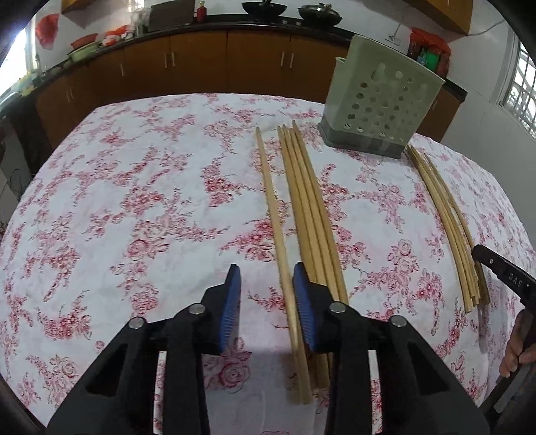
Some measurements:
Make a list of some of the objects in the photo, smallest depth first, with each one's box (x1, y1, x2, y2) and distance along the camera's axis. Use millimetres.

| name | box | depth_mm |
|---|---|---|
| wooden chopstick | [256, 127, 313, 404] | 107 |
| wooden chopstick | [278, 125, 330, 388] | 152 |
| green container | [319, 35, 445, 158] | 179 |

